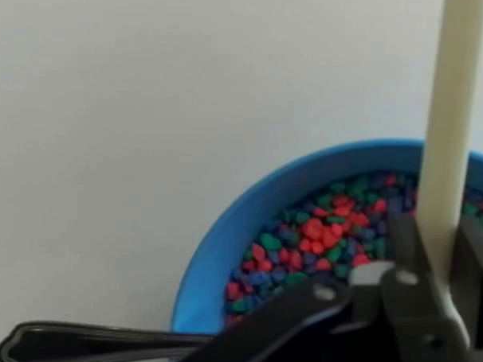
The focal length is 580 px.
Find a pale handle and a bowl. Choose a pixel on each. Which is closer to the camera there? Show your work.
Pale handle: pixel (453, 82), depth: about 14.3 cm
Bowl: pixel (257, 211), depth: about 23.0 cm
Depths: 14.3 < 23.0
Closer: pale handle
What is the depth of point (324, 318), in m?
0.11
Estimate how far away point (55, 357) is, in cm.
21.6
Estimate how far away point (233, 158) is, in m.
0.29
